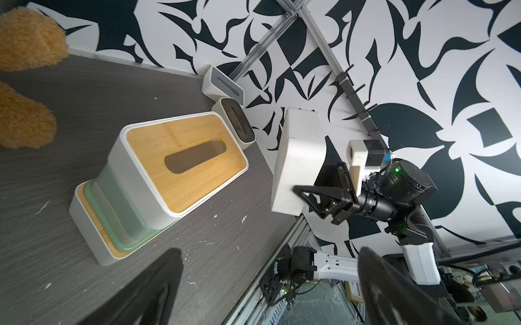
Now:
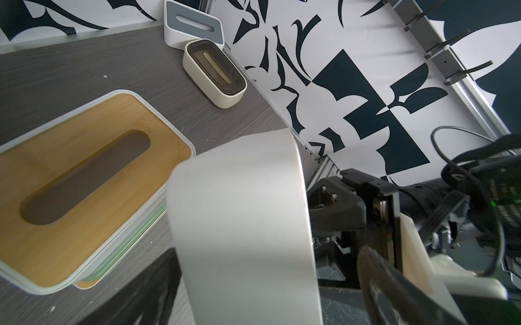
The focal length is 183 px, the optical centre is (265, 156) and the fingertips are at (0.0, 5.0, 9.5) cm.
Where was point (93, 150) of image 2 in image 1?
[199, 141]
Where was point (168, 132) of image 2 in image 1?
[235, 146]
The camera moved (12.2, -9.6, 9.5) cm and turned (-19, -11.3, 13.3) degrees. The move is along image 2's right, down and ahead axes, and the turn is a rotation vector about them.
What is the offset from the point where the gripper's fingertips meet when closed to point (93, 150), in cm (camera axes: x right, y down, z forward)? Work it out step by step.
Same point in image 1: (199, 141)
Lens distortion: small
Without the rotation = (199, 141) rotated by (19, 11.3, -13.3) degrees = (226, 91)
Shift in x = 226 − 93 = 133 px
Pixels from centre = 226 − 265 = -39 px
Depth = (focal length × move right − pixels from centre × move ahead) ÷ shift = (183 × 12.2 − (-39) × 9.5) ÷ 133 = (2232.6 − (-370.5)) ÷ 133 = 2603.1 ÷ 133 = 19.6 cm
Right of the camera ≈ -18.6 cm
Down from the camera ≈ -0.6 cm
Offset = (right, down, depth) − fingertips = (-18.6, -0.6, 19.6) − (0.0, 5.0, 9.5) = (-18.6, -5.6, 10.1) cm
Would the fingertips close on that exact spot? no
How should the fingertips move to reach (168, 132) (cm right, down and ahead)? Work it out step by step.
Same point in image 1: (235, 146)
Lens distortion: small
Without the rotation = (235, 146) rotated by (19, 11.3, -13.3) degrees = (262, 86)
Shift in x = 262 − 168 = 94 px
Pixels from centre = 262 − 265 = -3 px
Depth = (focal length × move right − pixels from centre × move ahead) ÷ shift = (183 × 12.2 − (-3) × 9.5) ÷ 94 = (2232.6 − (-28.5)) ÷ 94 = 2261.1 ÷ 94 = 24.1 cm
Right of the camera ≈ -12.9 cm
Down from the camera ≈ -3.0 cm
Offset = (right, down, depth) − fingertips = (-12.9, -3.0, 24.1) − (0.0, 5.0, 9.5) = (-12.9, -8.0, 14.6) cm
Would the fingertips close on that exact spot? no
